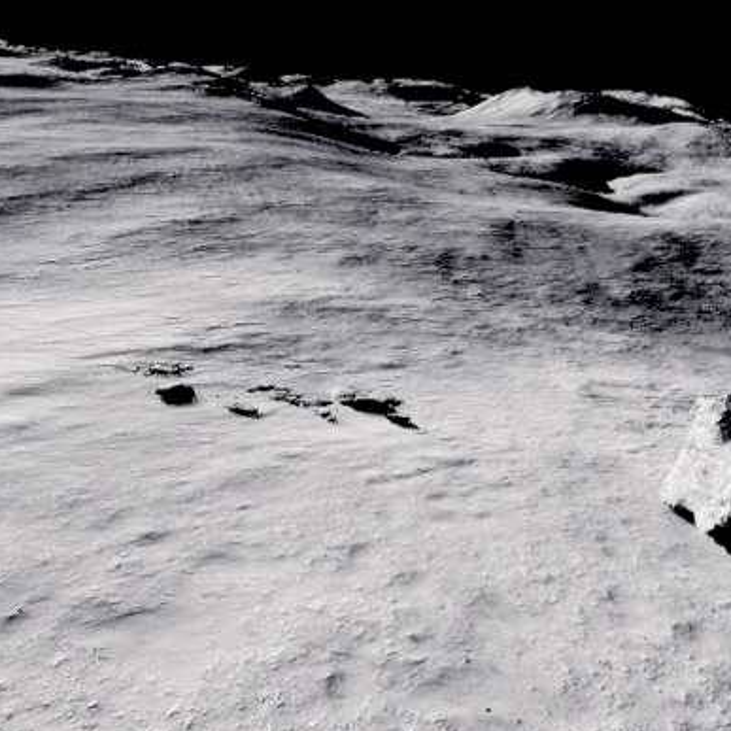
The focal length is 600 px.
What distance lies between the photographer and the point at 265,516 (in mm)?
11417

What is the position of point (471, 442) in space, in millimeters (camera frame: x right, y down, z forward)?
(2823, 1916, 16431)

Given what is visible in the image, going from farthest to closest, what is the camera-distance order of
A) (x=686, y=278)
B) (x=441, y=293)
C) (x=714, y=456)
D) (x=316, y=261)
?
(x=686, y=278), (x=316, y=261), (x=441, y=293), (x=714, y=456)

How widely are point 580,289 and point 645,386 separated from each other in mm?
20241

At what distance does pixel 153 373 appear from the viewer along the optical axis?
20397 millimetres

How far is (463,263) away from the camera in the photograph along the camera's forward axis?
4858cm

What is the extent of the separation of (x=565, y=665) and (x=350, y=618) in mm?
2874

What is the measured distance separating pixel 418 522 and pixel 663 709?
15.6ft

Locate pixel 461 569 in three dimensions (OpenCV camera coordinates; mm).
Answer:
(1566, 3164, 10297)

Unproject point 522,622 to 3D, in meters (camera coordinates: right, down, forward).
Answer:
(2.25, 3.55, 9.21)

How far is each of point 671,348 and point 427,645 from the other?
34.1 m

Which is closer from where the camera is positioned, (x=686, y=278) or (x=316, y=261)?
(x=316, y=261)

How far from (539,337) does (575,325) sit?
6.12m

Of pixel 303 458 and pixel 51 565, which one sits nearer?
pixel 51 565

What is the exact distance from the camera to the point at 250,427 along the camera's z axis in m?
16.1

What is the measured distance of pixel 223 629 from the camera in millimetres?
8520

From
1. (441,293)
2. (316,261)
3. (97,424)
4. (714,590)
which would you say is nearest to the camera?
(714,590)

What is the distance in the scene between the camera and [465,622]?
9096 millimetres

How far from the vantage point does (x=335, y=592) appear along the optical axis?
946 cm

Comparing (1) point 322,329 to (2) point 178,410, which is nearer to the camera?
(2) point 178,410

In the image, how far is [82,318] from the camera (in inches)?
1120

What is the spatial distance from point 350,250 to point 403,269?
6.03 metres

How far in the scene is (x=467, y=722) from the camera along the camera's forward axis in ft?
24.7
